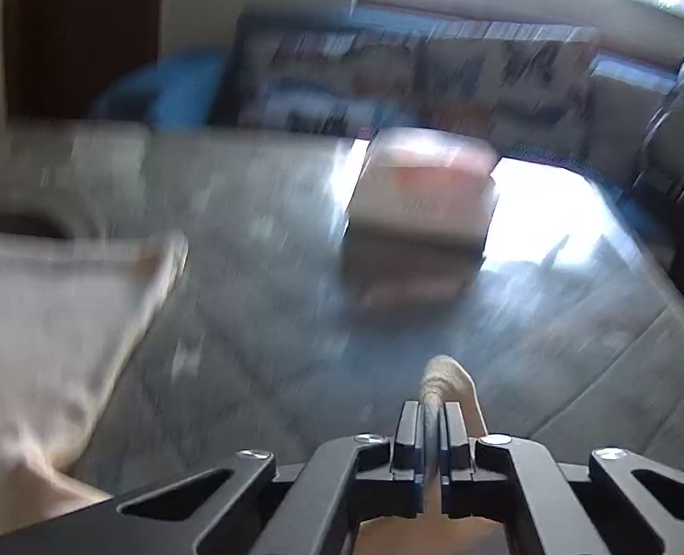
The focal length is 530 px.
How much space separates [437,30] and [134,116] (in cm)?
112.0

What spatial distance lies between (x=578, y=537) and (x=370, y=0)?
2431 mm

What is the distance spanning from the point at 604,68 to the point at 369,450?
211.1cm

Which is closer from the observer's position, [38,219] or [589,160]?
[38,219]

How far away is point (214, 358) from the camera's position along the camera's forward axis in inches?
11.65

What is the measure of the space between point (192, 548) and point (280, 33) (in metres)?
1.96

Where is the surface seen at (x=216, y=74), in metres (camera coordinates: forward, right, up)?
(1.666, -0.439, 0.674)

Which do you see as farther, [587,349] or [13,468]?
[587,349]

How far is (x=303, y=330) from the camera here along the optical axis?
12.73 inches

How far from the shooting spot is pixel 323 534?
6.4cm

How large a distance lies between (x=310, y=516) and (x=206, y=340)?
0.25 meters

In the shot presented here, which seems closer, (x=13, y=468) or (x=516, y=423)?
(x=13, y=468)

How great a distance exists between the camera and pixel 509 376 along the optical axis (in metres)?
0.30

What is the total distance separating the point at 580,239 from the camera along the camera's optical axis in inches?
18.10

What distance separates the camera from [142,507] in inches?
2.86

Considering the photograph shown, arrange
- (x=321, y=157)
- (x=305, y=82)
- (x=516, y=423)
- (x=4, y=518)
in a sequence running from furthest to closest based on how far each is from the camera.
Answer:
(x=305, y=82) > (x=321, y=157) > (x=516, y=423) > (x=4, y=518)

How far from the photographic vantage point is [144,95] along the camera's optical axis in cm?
128.9

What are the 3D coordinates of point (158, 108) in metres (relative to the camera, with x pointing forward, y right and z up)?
(1.264, -0.483, 0.429)

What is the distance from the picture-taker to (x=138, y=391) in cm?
26.8

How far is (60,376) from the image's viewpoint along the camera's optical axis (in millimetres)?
262

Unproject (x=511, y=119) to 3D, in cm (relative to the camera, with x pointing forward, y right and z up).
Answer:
(173.4, 57.8, 55.8)

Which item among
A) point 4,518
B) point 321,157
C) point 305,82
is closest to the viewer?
point 4,518

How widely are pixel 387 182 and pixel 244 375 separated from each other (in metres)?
0.21
